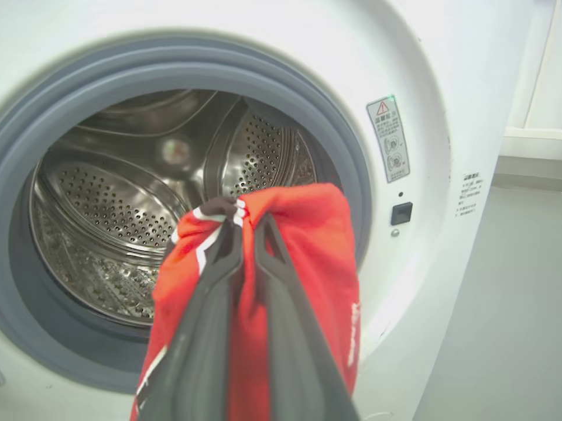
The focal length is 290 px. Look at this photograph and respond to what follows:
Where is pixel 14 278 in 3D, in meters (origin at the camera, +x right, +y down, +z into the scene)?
(-0.204, 0.052, 0.200)

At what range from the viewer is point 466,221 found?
1.055 feet

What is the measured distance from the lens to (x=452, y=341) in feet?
2.323

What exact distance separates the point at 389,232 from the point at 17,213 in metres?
0.330

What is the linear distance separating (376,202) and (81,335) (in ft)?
1.071

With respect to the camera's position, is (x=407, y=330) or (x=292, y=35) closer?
(x=292, y=35)

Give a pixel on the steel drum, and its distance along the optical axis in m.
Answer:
[116, 204], 0.576 m

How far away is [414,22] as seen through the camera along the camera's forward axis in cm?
20.3

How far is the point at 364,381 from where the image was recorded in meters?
0.401

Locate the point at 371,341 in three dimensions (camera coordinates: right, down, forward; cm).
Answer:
(11.0, 16.2, 36.9)

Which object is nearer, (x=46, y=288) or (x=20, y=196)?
(x=20, y=196)

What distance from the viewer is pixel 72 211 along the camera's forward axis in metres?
0.550

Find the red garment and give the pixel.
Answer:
[314,246]

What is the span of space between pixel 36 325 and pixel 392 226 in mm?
343

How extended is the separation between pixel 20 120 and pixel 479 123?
13.83 inches

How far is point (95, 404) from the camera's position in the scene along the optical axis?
281mm

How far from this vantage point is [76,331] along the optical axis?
0.901 feet

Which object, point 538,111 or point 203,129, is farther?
point 538,111

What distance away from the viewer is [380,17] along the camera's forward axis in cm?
20.1
